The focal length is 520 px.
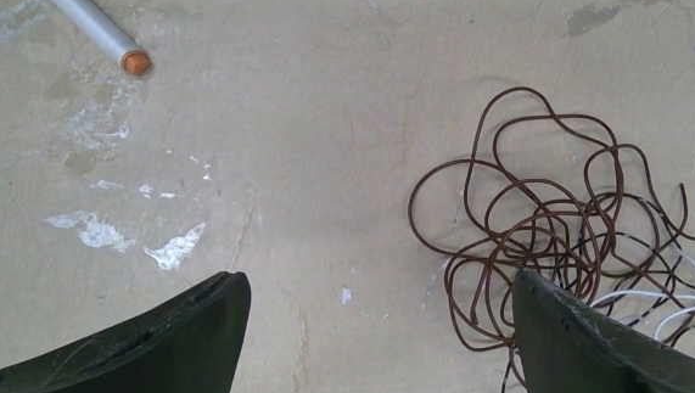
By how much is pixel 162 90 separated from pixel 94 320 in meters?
0.12

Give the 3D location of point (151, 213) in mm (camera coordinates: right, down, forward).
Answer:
(-95, 8, 268)

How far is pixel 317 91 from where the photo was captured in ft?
0.88

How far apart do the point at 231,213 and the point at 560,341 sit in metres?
0.20

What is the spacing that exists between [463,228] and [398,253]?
3.6 cm

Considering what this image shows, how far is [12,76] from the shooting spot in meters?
0.27

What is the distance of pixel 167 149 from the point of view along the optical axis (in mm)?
269

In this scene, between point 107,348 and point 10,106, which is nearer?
point 107,348

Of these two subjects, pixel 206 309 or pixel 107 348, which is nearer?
pixel 107 348

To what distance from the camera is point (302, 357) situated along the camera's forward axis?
26.6 centimetres

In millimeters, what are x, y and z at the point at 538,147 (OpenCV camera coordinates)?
(101, -26, 268)

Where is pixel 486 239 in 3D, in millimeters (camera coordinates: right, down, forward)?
(70, 21, 259)

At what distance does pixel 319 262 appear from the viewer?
0.27 m

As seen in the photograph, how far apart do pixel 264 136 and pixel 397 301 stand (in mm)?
107

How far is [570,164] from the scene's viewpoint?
10.51 inches

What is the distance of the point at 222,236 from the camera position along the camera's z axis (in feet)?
0.88

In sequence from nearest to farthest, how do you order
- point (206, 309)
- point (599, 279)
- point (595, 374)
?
point (595, 374)
point (206, 309)
point (599, 279)

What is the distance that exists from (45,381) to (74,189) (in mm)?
215

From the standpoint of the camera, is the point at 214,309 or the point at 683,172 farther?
the point at 683,172

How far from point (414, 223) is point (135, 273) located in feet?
0.46

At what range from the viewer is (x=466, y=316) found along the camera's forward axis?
265 millimetres

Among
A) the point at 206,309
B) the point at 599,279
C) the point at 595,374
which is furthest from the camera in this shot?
the point at 599,279

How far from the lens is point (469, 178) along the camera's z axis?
25.4 centimetres
